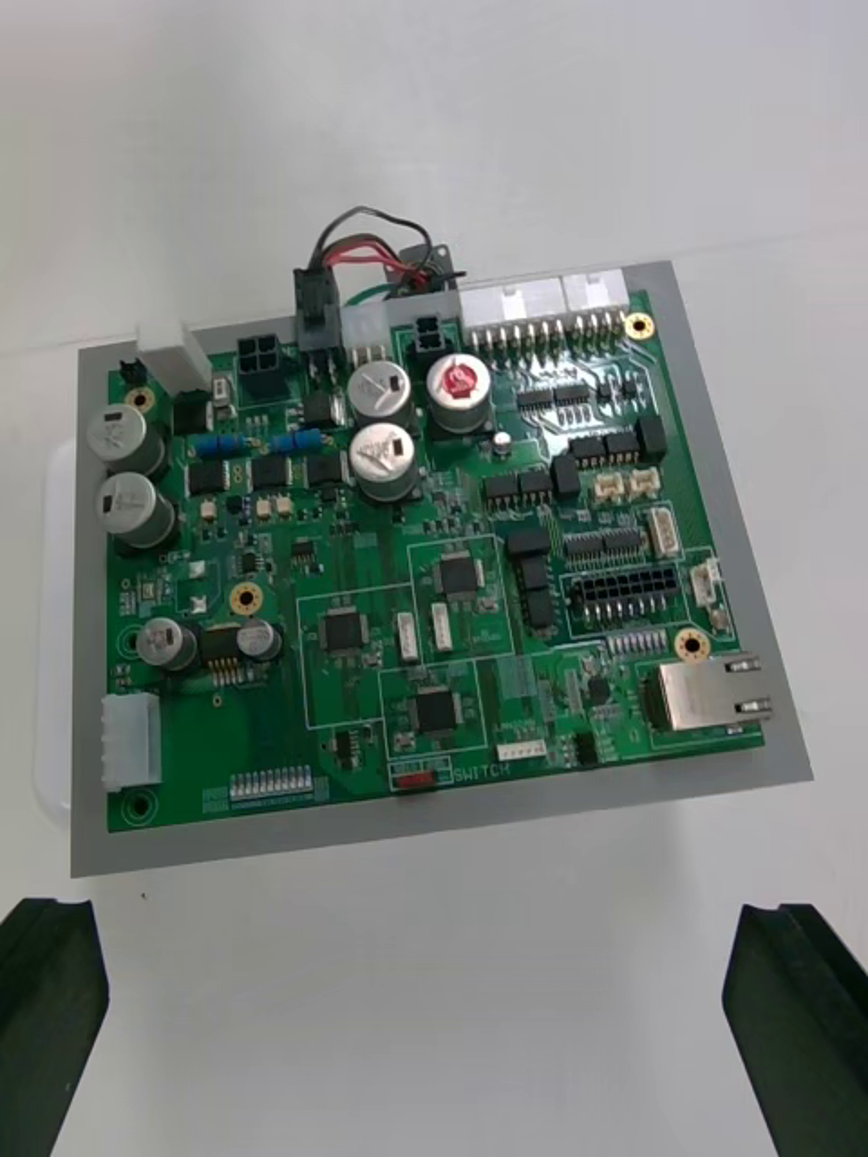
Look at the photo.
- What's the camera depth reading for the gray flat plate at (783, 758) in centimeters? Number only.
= 17.8
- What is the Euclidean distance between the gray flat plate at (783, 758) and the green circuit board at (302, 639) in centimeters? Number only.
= 12.8
